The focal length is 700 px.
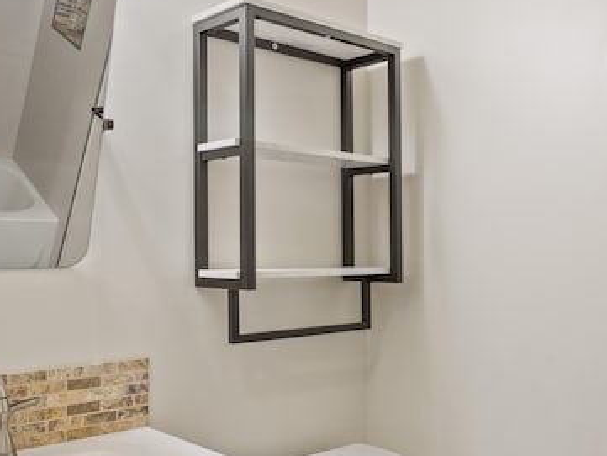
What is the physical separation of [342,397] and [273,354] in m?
0.29

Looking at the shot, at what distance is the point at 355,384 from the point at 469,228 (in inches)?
23.0

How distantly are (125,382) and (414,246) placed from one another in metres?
0.87

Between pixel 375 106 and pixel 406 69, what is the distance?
0.14 meters

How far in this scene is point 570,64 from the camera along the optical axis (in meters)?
1.65

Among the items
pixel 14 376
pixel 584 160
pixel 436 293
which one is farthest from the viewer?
pixel 436 293

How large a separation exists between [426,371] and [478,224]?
16.9 inches

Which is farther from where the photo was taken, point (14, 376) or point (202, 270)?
point (202, 270)

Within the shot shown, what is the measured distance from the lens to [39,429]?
1.40 metres

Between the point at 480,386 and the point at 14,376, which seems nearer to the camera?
the point at 14,376

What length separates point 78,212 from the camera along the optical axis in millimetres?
1468

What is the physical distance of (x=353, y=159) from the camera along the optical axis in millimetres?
1837

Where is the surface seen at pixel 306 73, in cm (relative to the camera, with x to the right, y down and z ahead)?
(1, -43, 197)

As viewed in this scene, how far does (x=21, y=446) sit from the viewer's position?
137 cm

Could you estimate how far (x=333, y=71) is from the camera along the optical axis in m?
2.04

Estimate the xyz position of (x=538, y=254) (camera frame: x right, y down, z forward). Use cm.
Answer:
(57, 7, 169)

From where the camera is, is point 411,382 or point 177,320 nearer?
point 177,320

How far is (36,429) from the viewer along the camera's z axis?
1.39 m

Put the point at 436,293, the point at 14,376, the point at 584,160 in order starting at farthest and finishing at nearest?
the point at 436,293 → the point at 584,160 → the point at 14,376

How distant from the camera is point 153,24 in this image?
5.31 ft

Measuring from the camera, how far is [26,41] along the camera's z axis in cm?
138

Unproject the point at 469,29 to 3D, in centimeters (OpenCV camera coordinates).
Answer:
(43, -52, 185)

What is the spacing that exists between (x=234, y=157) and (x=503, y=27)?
750 millimetres
